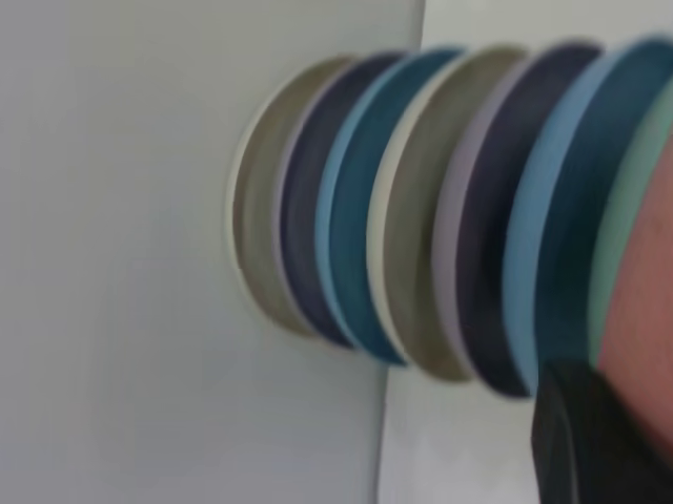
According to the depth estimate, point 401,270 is 30.9 centimeters from the camera.
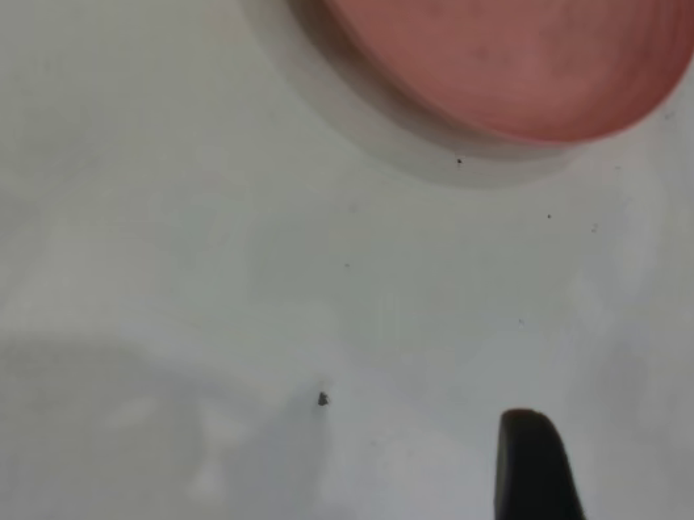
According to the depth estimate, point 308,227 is 29.6 centimeters from the camera.
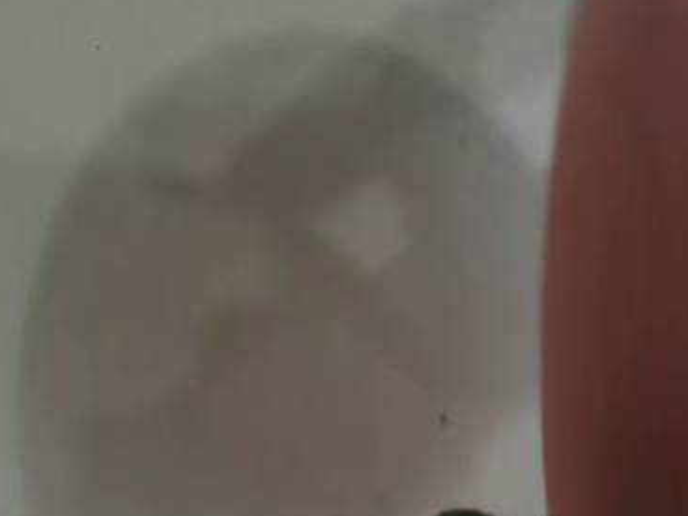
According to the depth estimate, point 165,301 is 28.9 centimeters from the camera.
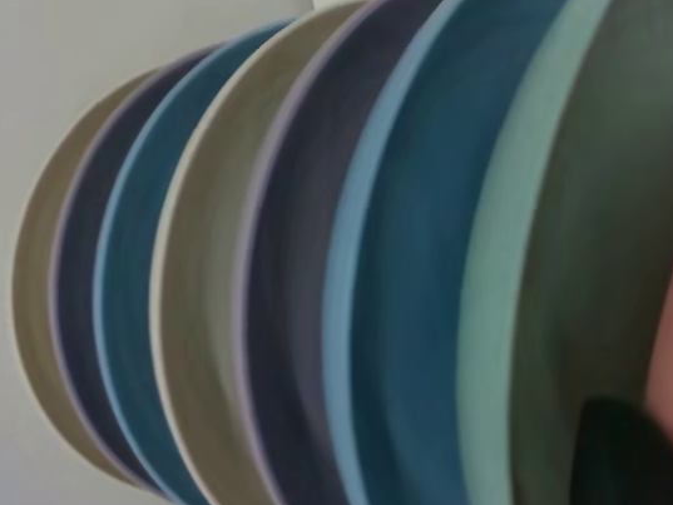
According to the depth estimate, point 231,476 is 22.5 centimeters from the camera.
